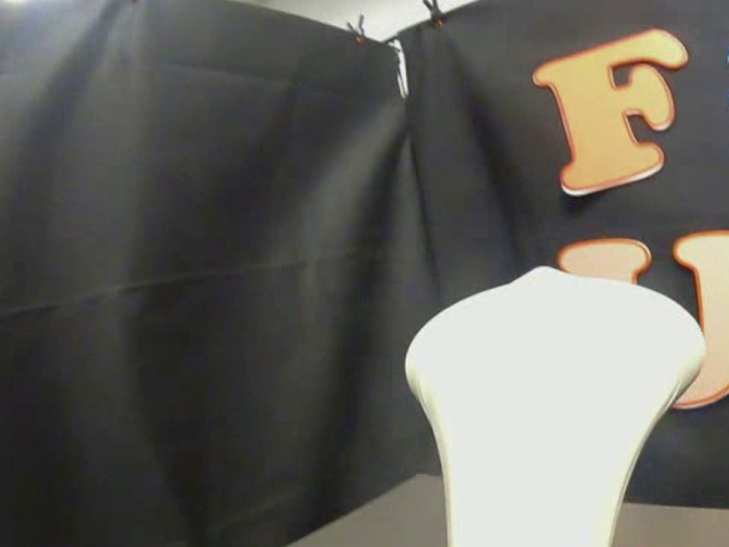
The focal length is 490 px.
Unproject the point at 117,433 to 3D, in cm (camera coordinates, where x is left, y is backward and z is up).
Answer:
(34.4, -55.3, -20.8)

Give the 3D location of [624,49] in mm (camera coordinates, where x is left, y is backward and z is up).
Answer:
(-436, -751, 526)

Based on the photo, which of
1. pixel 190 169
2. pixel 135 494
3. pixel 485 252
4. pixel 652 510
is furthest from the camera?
pixel 485 252

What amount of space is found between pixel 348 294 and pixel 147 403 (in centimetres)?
42.9

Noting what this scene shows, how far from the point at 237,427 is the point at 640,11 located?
3.635 ft

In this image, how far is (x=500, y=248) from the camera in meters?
0.954

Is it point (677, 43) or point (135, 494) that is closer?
point (135, 494)

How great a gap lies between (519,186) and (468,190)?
0.122 metres

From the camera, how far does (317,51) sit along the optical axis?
100.4cm

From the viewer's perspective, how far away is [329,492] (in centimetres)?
73.1

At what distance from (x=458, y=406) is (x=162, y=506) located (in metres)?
0.610

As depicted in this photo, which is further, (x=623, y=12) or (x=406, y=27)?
(x=406, y=27)

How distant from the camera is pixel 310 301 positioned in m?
0.833

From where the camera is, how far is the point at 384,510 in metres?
0.454

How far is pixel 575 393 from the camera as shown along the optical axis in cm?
11.4

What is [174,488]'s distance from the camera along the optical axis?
0.576 metres

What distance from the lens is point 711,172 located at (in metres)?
0.636

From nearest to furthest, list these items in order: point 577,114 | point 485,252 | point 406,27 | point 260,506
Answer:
point 260,506, point 577,114, point 485,252, point 406,27

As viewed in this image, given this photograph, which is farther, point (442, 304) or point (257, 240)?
point (442, 304)

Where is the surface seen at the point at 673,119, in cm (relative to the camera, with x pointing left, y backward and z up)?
(-49.6, -68.6, 34.0)

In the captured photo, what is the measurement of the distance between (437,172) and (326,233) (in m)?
0.335

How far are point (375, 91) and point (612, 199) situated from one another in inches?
24.82

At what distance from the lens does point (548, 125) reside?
875mm
